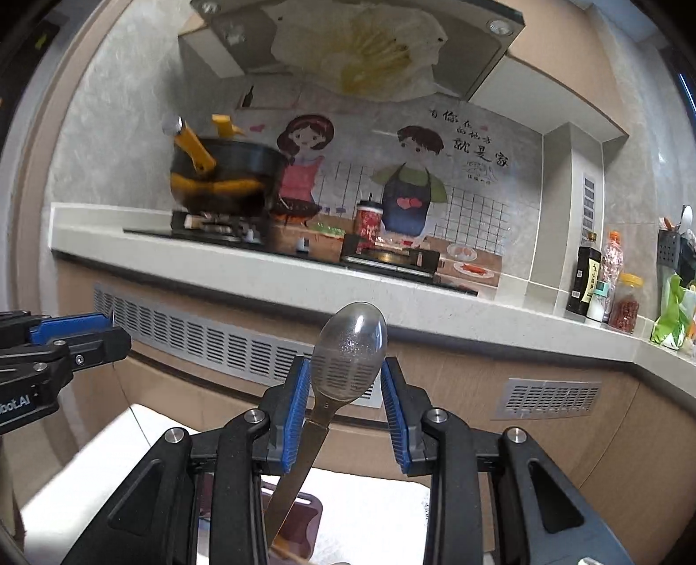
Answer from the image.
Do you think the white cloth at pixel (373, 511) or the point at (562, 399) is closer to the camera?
The white cloth at pixel (373, 511).

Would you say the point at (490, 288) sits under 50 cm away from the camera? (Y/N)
N.

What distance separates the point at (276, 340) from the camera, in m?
0.359 m.

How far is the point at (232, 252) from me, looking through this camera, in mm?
323 mm.

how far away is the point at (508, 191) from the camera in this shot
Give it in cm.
84.1 cm.

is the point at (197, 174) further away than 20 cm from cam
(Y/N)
Y.

